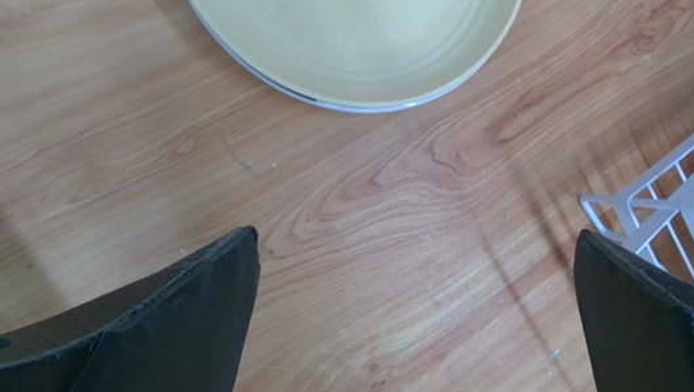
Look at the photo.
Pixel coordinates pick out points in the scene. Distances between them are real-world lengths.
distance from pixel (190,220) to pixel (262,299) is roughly 0.058 m
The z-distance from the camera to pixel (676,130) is 0.381 m.
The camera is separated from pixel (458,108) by 0.343 m.
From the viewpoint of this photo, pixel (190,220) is 0.313 m away.
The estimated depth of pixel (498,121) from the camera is 0.350 m.
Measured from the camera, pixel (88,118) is 0.300 m away.
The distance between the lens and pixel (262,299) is 0.322 m.
